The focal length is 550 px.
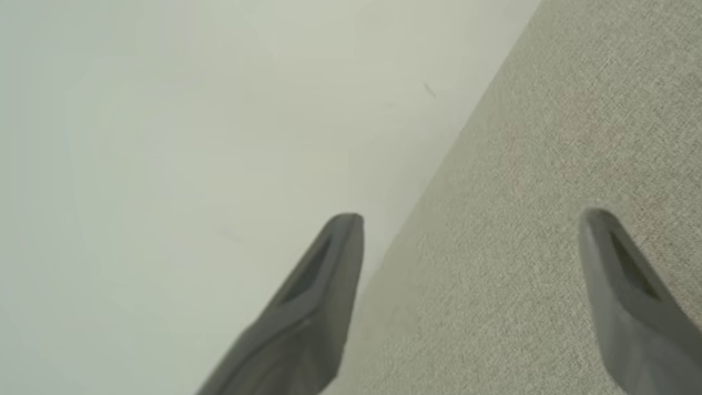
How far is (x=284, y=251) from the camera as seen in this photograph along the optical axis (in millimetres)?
733

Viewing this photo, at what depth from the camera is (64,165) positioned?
0.69 m

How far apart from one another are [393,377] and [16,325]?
0.67 meters

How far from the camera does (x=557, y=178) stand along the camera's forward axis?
25.0cm

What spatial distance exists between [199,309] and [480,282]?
0.59m

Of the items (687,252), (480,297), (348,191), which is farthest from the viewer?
(348,191)

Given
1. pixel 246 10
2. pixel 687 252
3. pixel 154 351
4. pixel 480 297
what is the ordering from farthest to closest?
pixel 154 351, pixel 246 10, pixel 480 297, pixel 687 252

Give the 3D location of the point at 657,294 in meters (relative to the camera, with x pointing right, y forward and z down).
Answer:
(0.049, 0.078, 0.016)

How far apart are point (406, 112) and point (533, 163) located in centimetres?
34.9

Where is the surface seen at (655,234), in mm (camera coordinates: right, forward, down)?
(108, 175, 13)

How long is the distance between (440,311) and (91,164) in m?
0.50

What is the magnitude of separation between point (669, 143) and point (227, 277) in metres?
0.66

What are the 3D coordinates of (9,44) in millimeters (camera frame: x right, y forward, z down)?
(-319, 612, -145)

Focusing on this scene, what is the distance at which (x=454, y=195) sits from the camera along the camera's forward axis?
0.38 m

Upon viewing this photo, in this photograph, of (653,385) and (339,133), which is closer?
(653,385)

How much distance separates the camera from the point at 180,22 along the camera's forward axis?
588 millimetres

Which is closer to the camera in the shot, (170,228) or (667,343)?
(667,343)

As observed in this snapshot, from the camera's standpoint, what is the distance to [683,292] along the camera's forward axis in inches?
6.11

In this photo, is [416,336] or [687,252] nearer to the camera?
[687,252]

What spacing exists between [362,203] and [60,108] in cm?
32.4

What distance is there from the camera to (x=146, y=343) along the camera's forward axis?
845 millimetres

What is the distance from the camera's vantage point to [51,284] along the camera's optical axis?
2.597ft

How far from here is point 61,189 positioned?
0.71 metres
